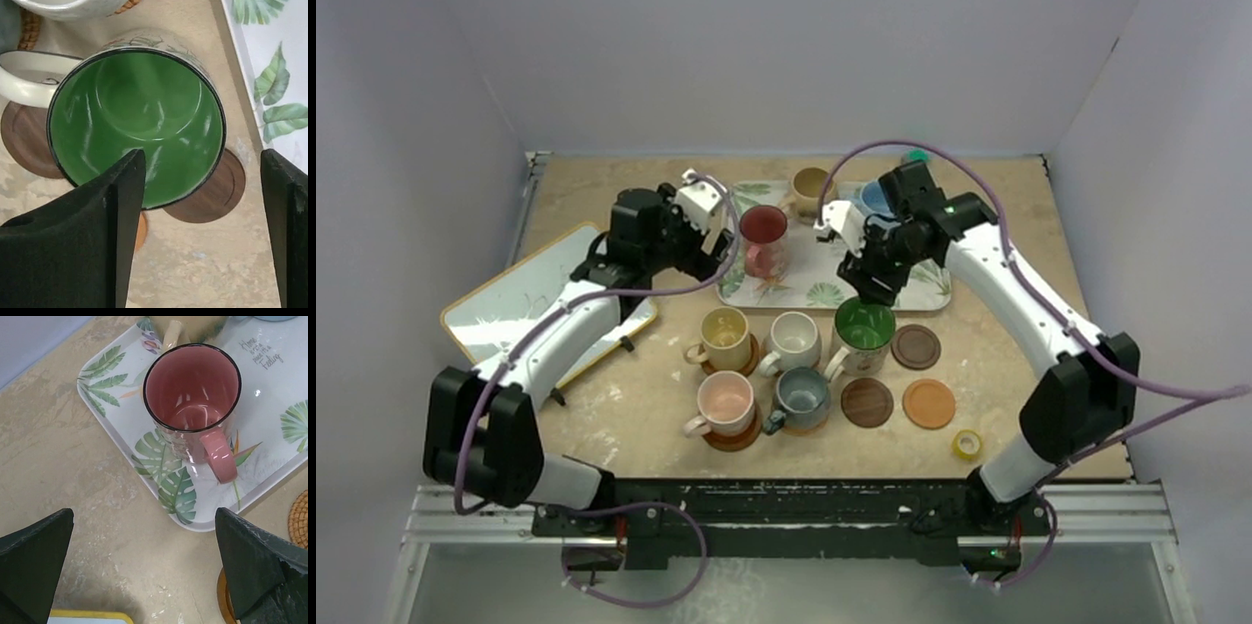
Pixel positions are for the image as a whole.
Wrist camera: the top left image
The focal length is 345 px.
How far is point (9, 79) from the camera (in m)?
0.197
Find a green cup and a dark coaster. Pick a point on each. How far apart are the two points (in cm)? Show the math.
Green cup: at (125, 118), depth ≈ 29.8 cm
Dark coaster: at (215, 191), depth ≈ 34.0 cm
Offset in the image plane ≈ 10.7 cm
Depth offset = 34.0 − 29.8 = 4.2 cm
Total distance = √(offset in the image plane² + depth offset²) = √(10.7² + 4.2²) = 11.5 cm
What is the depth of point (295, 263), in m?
0.092
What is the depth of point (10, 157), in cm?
31.7
